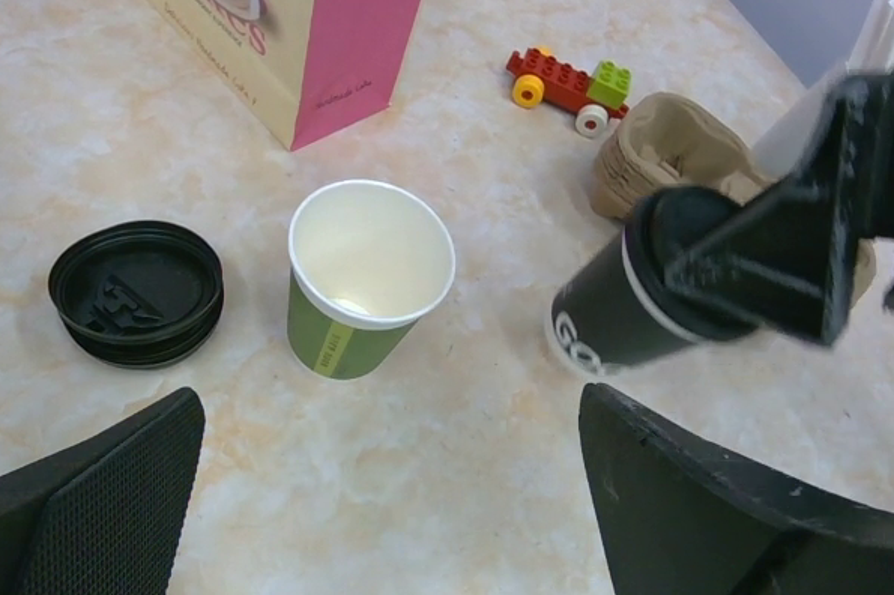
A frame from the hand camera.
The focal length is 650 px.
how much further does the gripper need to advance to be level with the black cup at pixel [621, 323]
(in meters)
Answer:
0.139
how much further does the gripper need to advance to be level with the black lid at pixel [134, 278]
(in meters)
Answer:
0.181
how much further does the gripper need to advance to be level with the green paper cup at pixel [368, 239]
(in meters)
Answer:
0.198
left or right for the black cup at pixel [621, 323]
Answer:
right
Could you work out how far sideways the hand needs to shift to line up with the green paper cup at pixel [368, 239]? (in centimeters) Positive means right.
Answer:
-1.3
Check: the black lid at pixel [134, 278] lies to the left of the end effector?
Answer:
Yes.
